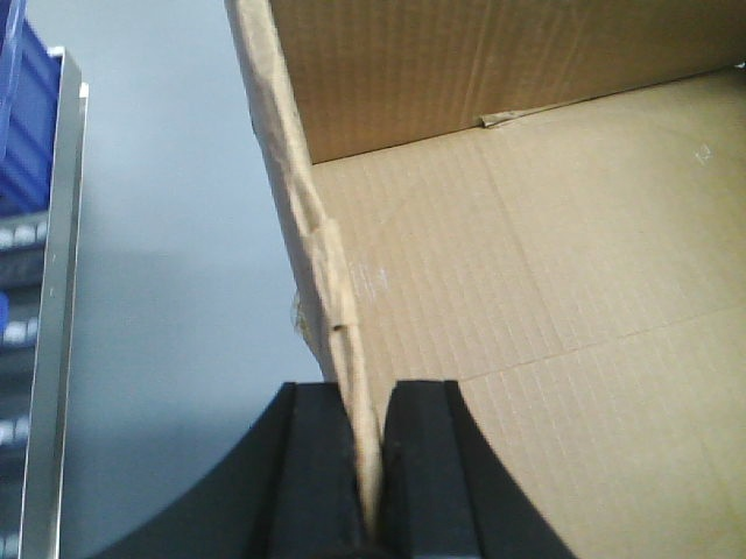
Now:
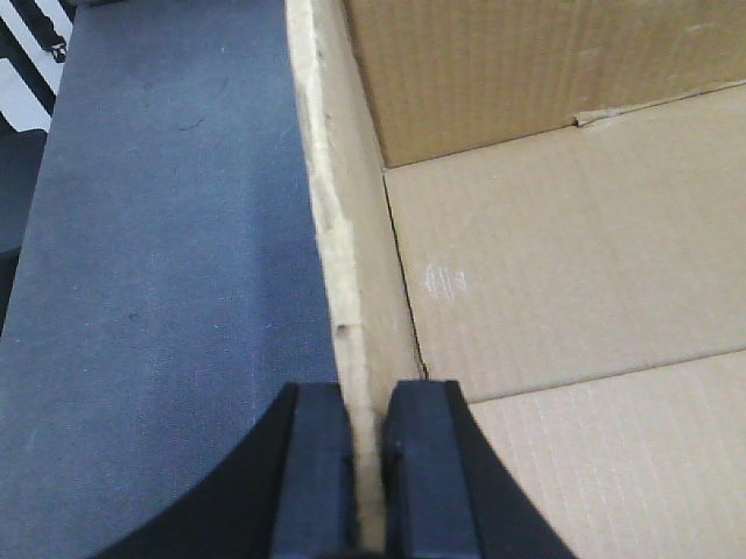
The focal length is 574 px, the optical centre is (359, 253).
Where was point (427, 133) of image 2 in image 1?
[345, 136]
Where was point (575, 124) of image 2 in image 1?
[481, 125]
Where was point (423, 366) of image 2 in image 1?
hidden
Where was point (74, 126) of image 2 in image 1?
out of view
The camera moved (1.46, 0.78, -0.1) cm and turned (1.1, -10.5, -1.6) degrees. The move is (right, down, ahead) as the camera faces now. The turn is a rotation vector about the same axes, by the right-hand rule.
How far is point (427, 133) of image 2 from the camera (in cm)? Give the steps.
Same point in image 1: (345, 136)
Lens distortion: small
With the camera's turn undone = (345, 136) rotated by (-1.1, 10.5, 1.6) degrees = (454, 147)
Parallax in x = 454 - 427 = 27 px
Pixels from centre = 454 - 359 = 95 px
Depth = (focal length * move right - pixels from centre * move ahead) / parallax = (574 * 1.46 - 95 * (-0.1)) / 27 = (838.04 - (-9.5)) / 27 = 847.54 / 27 = 31.4 cm
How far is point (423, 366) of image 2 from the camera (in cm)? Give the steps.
Same point in image 1: hidden, so can't triangulate
Estimated depth ≈ 28.8 cm
